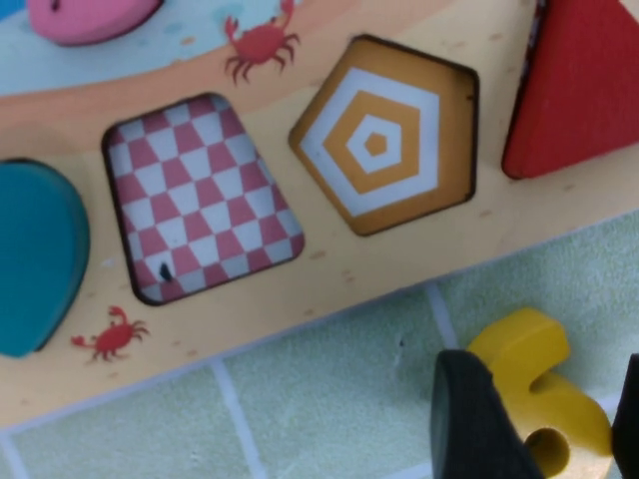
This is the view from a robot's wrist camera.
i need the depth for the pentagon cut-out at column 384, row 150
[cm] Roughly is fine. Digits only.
12
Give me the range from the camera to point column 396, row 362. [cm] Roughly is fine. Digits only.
13
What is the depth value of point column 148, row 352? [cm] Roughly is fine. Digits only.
12
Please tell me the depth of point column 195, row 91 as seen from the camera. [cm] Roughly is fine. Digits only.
11
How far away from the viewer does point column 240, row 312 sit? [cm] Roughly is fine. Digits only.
12
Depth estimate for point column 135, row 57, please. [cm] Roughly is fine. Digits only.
11
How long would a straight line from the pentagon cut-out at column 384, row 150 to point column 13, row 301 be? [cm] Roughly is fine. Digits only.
7
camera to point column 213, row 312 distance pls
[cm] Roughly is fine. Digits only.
12
